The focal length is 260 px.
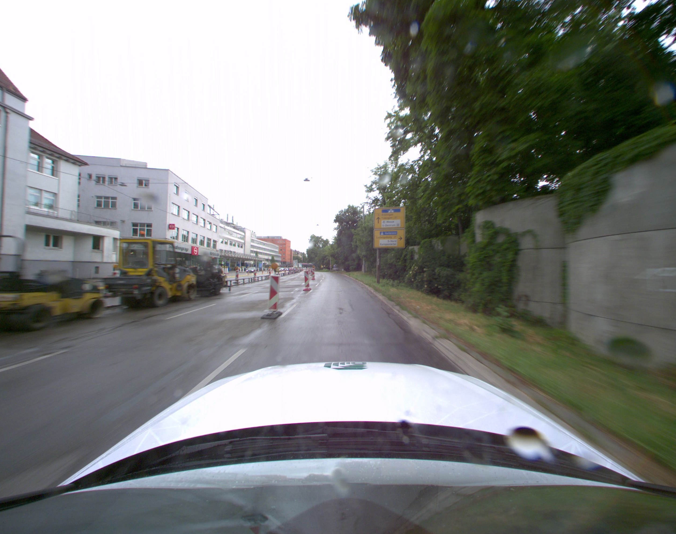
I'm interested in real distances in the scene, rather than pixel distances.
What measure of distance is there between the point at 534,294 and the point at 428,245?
10.2 meters

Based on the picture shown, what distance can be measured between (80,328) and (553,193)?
12.6 m

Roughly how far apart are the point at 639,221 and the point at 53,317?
512 inches

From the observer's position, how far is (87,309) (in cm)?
804

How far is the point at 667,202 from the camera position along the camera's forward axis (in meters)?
3.88

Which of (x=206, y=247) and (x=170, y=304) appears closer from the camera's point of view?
(x=170, y=304)

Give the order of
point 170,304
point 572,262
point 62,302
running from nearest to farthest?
point 572,262 < point 62,302 < point 170,304

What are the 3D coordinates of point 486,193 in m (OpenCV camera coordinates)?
(4.81, -2.36, 8.30)

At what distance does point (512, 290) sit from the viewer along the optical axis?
312 inches

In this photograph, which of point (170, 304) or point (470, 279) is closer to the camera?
point (470, 279)

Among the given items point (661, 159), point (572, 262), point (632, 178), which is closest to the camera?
point (661, 159)

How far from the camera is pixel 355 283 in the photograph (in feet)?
75.3

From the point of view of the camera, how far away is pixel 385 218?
19.4 m

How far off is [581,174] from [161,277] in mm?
13353

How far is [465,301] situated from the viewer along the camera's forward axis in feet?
30.8

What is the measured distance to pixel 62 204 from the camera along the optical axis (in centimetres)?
2993

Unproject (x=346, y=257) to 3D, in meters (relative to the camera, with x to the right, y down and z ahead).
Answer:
(2.04, -2.10, 57.04)

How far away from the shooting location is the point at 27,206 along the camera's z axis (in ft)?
71.7

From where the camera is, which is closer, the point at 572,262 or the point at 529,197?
the point at 572,262

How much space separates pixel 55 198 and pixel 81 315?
33088mm

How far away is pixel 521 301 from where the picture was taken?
25.4 feet

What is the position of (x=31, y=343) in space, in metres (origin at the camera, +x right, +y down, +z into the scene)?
(-6.37, 1.56, 5.54)

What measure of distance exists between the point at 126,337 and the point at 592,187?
32.8ft
